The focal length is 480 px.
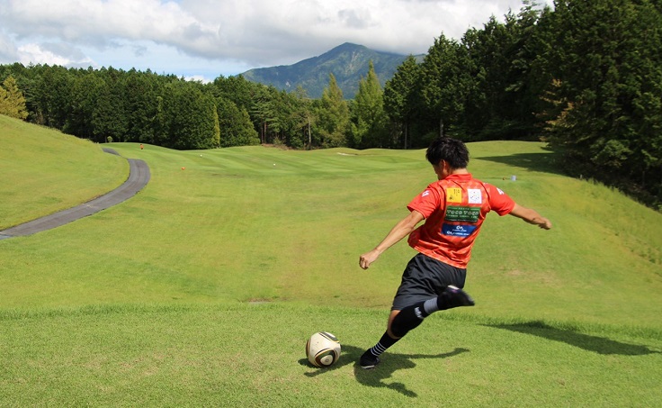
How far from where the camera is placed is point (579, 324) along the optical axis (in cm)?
908

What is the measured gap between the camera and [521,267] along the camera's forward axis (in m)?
17.2

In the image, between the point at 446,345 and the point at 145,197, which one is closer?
the point at 446,345

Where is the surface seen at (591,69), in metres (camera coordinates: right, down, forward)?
(19.78, -10.18, 36.56)

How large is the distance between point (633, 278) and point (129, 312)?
16.2m

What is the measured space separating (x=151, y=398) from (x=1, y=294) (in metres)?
10.5

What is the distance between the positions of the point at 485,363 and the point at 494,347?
81cm

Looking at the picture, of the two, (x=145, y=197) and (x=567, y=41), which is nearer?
(x=145, y=197)

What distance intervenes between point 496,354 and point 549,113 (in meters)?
42.6

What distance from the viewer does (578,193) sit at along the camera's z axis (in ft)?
83.6

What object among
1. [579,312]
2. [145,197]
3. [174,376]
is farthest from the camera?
[145,197]

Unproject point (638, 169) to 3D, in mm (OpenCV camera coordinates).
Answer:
(24426, -2718, 38281)

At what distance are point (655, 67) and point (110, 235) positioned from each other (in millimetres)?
36063

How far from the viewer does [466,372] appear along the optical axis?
5605 mm

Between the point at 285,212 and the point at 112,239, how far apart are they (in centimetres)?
1021

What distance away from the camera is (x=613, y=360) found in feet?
20.9

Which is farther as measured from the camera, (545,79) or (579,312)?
(545,79)

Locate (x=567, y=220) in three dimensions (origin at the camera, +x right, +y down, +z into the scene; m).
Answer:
(10.30, 0.71, 21.00)

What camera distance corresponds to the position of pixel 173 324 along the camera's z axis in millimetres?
7203

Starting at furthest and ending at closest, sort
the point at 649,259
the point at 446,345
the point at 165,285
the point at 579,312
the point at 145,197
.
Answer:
the point at 145,197
the point at 649,259
the point at 165,285
the point at 579,312
the point at 446,345

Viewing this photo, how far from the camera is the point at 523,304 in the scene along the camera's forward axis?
13.7 m

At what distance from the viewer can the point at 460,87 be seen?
76.1 metres

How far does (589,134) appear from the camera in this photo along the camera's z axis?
3728 centimetres
